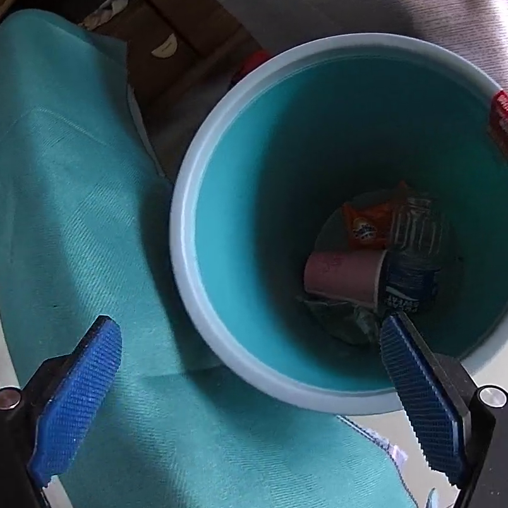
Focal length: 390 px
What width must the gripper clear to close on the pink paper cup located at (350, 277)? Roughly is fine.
5 cm
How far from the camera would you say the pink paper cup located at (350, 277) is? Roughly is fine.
38 cm
